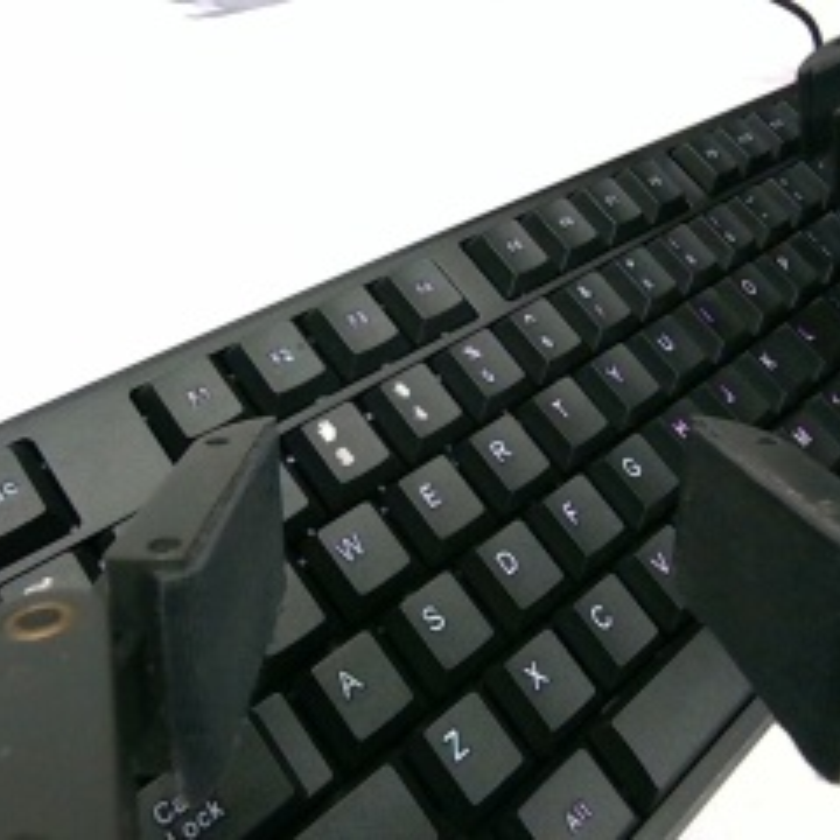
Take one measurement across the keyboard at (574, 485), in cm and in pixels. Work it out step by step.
Physical size ≈ 13.2 cm
Edge pixels: (464, 226), (706, 792)
Size in the image = √((706 - 464)² + (792 - 226)²) = 616 px
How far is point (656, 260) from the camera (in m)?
0.198
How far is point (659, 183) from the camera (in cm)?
21.2
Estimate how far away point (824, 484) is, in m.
0.083
